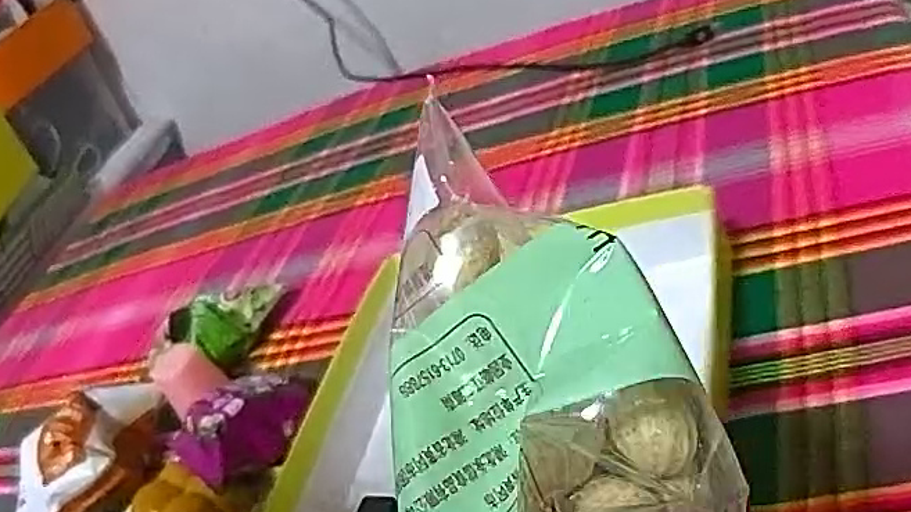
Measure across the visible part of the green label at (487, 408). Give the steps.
Real size ≈ 4.4 cm
Opposite edges: (395, 489), (641, 274)
Apparent size = √((641 − 395)² + (489 − 274)²) = 327 px
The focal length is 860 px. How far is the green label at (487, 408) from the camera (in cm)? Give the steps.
Depth = focal length × real size ÷ apparent size = 860 × 4.4 ÷ 327 = 11.6 cm
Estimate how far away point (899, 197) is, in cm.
33.0
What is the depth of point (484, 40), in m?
0.88
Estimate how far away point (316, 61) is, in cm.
93.3
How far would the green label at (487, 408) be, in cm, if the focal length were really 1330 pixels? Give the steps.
Depth = focal length × real size ÷ apparent size = 1330 × 4.4 ÷ 327 = 17.9 cm
